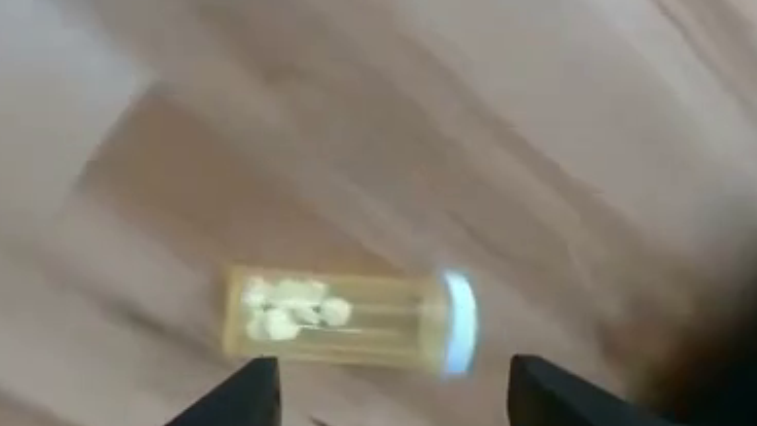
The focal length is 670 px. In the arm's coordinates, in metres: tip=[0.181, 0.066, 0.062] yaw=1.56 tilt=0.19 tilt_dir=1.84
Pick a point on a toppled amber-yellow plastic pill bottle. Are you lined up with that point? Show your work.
Toppled amber-yellow plastic pill bottle: at (350, 317)
Spot straight below the gripper: (328, 250)
Error right in the picture ≈ 0.006 m
Error up in the picture ≈ -0.021 m
Picture right, in the arm's axes = (cos(yaw), sin(yaw)) = (cos(1.56), sin(1.56)) = (0.011, 1.000)
Picture up, in the arm's axes = (-sin(yaw), cos(yaw)) = (-1.000, 0.011)
Move = error right · picture right + error up · picture up = 0.006 · (0.011, 1.000) + (-0.021) · (-1.000, 0.011) = (0.021, 0.006) m
Target = tip + move = (0.181, 0.066) + (0.021, 0.006) = (0.202, 0.072) m
Distance to move = √(0.021² + 0.006²) = 0.022 m
Lined up (within 0.02 m)? 0.022 ≥ 0.02, so no
